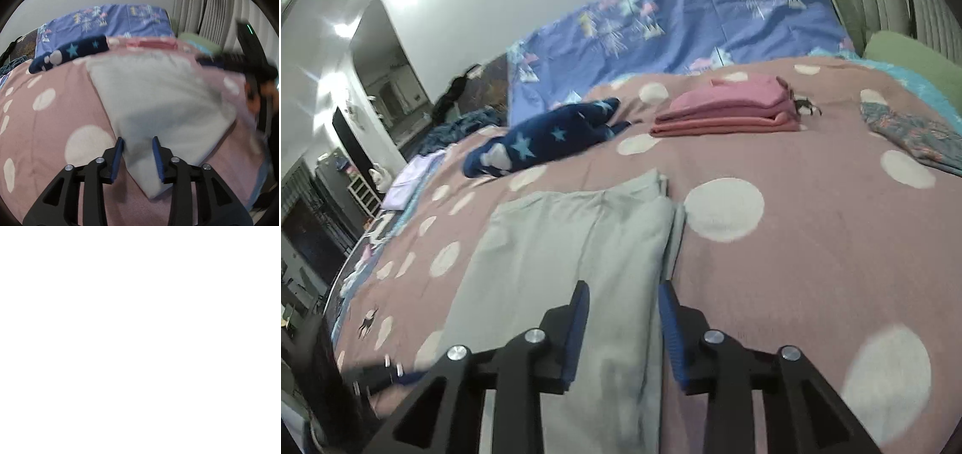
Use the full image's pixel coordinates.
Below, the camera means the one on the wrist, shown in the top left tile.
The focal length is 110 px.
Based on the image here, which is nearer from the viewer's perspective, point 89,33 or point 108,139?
point 108,139

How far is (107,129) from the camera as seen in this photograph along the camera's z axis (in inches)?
5.12

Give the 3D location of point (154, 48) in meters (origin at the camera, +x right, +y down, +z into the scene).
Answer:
(0.062, -0.251, 0.360)

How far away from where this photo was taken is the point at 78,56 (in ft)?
1.052

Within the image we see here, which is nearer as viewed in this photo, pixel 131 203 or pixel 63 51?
pixel 131 203

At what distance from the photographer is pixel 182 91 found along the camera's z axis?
0.566 feet

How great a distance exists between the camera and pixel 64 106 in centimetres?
15.0

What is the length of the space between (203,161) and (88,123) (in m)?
0.161

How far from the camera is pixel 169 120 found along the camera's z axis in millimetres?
130

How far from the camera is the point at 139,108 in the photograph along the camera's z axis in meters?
0.131

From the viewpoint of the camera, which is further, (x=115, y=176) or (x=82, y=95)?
(x=82, y=95)

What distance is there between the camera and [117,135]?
0.119 m

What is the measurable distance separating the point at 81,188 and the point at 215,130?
0.188 metres

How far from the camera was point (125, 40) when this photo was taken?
575 millimetres

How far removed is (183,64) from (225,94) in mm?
140

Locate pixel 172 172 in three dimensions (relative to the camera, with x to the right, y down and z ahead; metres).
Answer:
(0.024, 0.044, 0.066)

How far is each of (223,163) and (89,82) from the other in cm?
27.4
